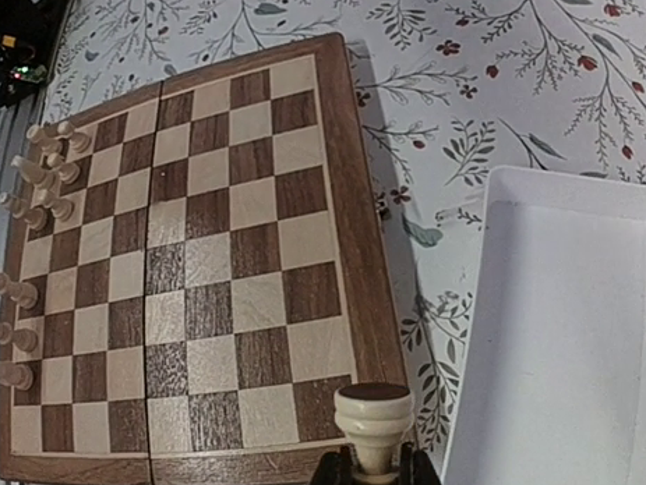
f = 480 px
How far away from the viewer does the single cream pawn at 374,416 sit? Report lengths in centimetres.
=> Looks like 8.3 cm.
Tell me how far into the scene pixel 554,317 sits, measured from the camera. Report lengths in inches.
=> Its depth is about 9.2 in.
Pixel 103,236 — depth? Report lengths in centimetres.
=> About 29.9 cm from the camera.
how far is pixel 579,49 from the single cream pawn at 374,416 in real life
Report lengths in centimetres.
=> About 33.1 cm apart.
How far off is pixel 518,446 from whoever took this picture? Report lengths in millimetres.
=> Around 213 mm.
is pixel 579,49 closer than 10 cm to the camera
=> Nope.
